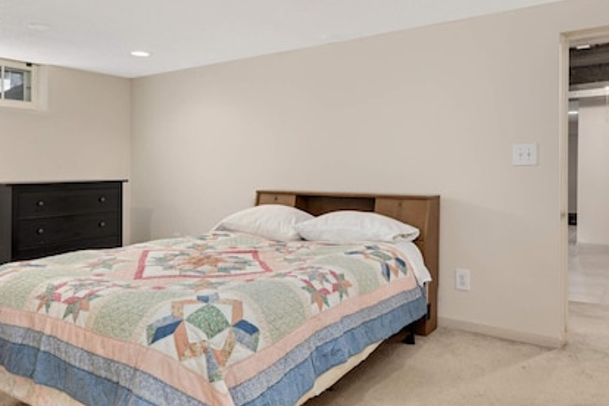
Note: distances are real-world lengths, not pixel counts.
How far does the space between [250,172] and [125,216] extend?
1.82 m

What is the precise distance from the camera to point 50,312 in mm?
1874

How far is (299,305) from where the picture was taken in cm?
199

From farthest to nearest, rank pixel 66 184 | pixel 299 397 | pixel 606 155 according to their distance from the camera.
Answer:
pixel 606 155 → pixel 66 184 → pixel 299 397

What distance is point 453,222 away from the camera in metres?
3.36

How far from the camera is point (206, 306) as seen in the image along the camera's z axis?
1682 mm

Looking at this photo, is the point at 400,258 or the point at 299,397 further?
the point at 400,258

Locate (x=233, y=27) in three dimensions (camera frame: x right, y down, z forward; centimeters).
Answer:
(-50, -124, 335)

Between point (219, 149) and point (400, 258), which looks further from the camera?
point (219, 149)

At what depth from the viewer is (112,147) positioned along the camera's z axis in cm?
513

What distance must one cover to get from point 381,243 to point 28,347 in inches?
75.8

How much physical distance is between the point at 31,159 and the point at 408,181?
11.2 ft

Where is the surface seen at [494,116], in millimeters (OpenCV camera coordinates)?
(1238, -564, 3158)

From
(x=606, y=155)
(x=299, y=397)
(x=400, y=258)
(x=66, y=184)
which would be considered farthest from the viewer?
(x=606, y=155)

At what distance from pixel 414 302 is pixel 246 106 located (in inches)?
93.0

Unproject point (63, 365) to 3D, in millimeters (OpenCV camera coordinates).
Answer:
(-871, 584, 1800)

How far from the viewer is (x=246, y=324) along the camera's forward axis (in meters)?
1.72

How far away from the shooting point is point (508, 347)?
10.0 feet

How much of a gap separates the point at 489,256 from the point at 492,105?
3.25 ft

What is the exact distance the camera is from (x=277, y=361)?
5.85 feet

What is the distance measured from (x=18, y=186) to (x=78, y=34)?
127cm

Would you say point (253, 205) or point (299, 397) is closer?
point (299, 397)

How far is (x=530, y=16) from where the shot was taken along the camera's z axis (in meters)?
2.99
